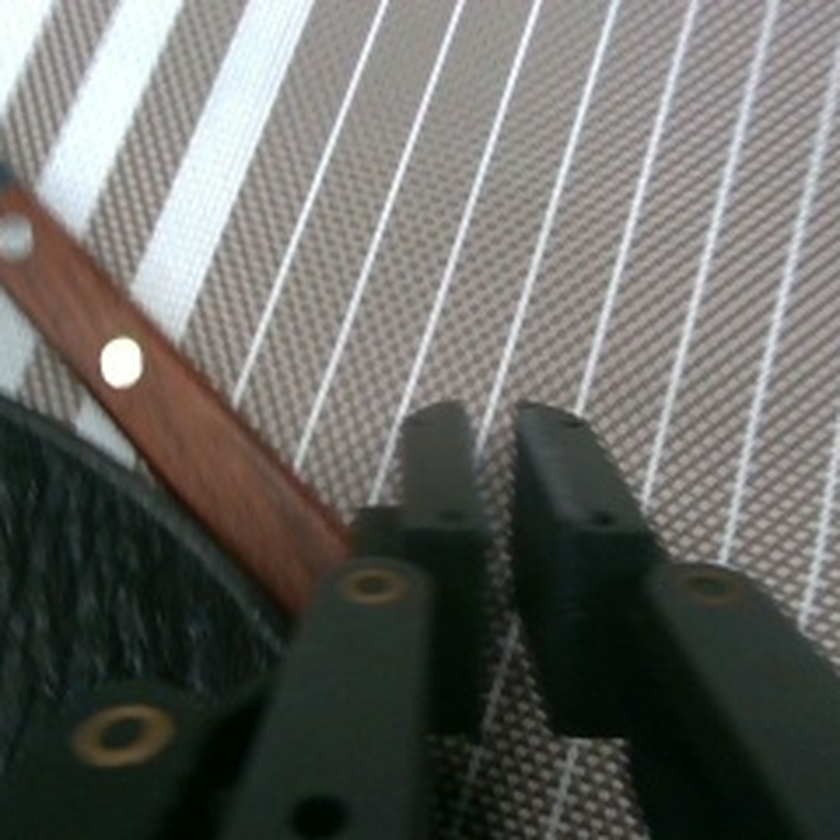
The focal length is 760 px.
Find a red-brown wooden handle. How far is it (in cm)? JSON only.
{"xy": [211, 460], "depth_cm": 11.0}
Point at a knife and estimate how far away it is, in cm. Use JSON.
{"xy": [264, 516], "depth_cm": 9.3}
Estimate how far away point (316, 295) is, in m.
0.125
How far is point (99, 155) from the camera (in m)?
0.131
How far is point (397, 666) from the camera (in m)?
0.061
